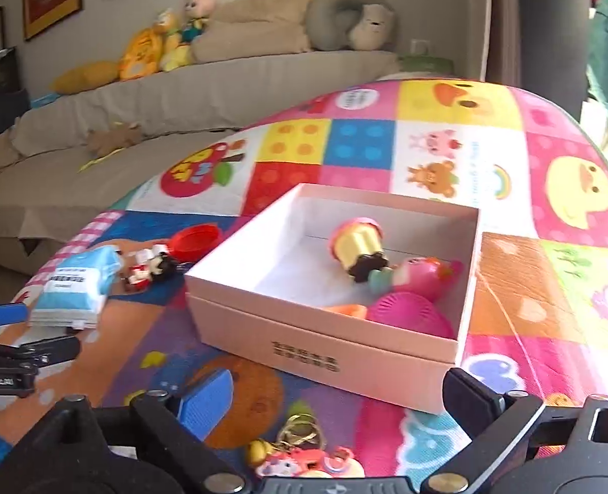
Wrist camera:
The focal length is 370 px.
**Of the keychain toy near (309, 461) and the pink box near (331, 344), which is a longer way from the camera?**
The pink box.

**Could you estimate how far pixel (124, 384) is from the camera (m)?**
0.264m.

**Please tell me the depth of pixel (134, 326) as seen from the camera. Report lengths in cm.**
32.6cm.

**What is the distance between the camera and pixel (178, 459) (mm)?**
60mm.

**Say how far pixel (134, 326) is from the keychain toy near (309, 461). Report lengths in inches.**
8.7in.

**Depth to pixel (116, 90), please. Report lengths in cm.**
146.0cm.

